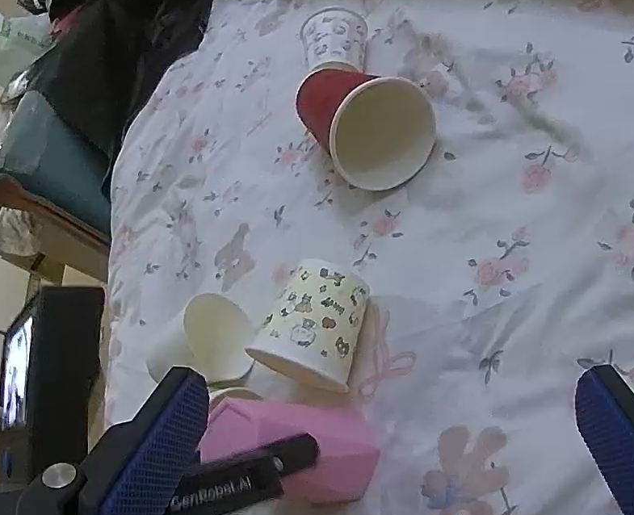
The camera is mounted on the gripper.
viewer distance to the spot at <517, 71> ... 32.9 cm
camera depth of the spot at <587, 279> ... 24.6 cm
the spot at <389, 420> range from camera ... 29.5 cm
